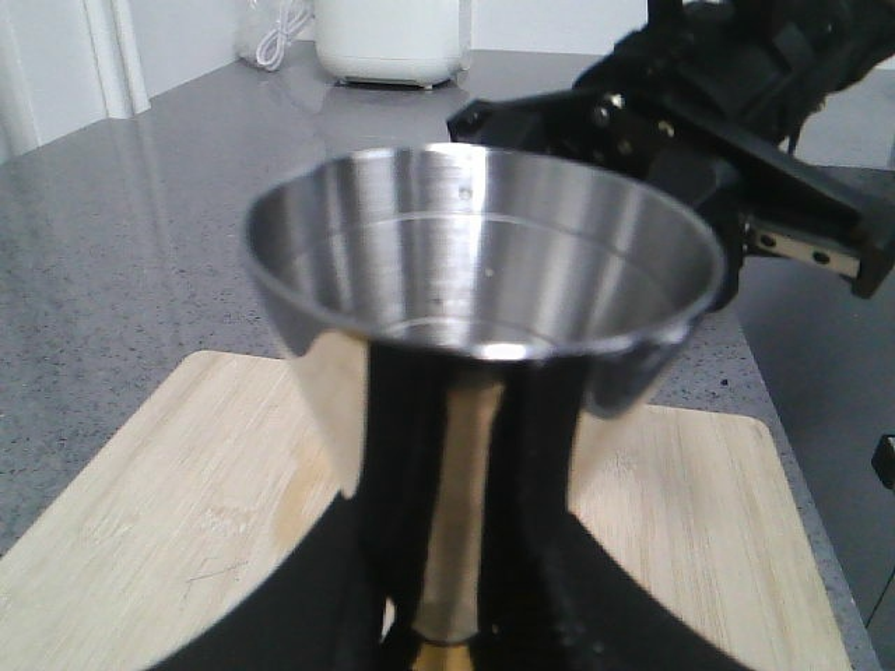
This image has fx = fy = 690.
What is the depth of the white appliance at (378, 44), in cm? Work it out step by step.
Actual size ≈ 21.9 cm
Edges: (316, 44), (469, 44)
Apparent size = 469 - 316 = 153 px
Distance = focal length · actual size / apparent size = 690 · 21.9 / 153 = 98.8 cm
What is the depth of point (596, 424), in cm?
7.3
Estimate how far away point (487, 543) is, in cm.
7.5
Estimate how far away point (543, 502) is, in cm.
7.4
